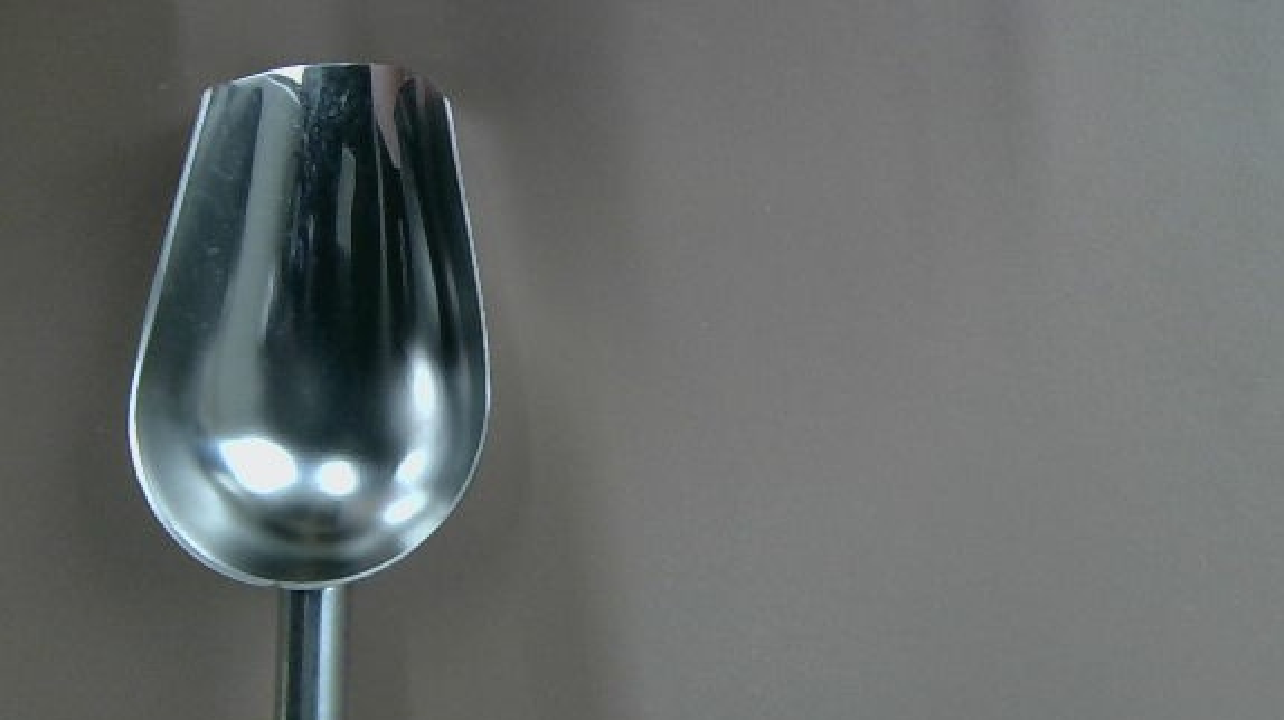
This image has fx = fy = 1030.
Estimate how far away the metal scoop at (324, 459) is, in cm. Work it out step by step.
True size ≈ 9.3 cm
Edges: (128, 421), (466, 488)
Size in the image = √((466 − 128)² + (488 − 421)²) = 345 px
Depth = focal length × true size ÷ size in the image = 1030 × 9.3 ÷ 345 = 27.8 cm
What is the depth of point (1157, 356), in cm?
31.2
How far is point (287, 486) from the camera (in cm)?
28.3
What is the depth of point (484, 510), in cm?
32.3
